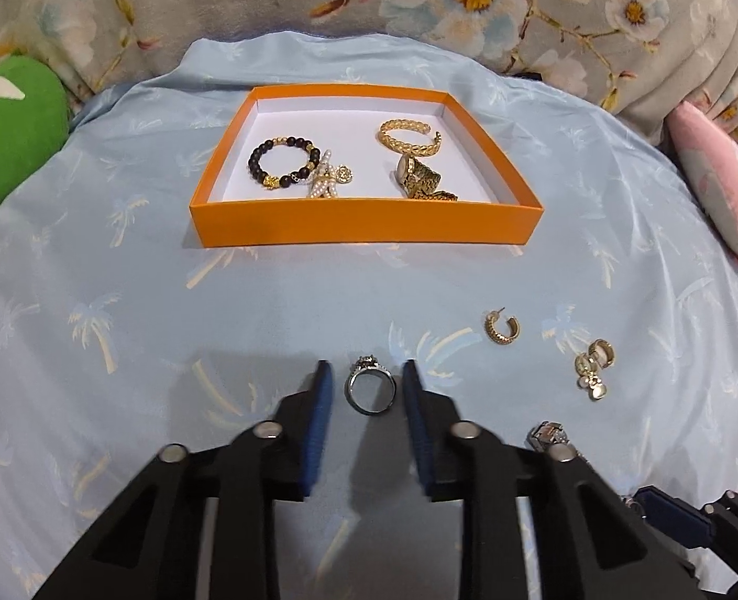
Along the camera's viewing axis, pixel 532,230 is 18.6 cm out.
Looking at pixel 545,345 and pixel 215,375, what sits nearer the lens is pixel 215,375.
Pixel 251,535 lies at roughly 4.6 cm from the camera.
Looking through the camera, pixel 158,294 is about 14.4 cm away.
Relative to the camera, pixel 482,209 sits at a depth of 16.8 cm.
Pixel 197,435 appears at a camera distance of 10.7 cm.
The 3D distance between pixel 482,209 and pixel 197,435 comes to 17.9 cm.
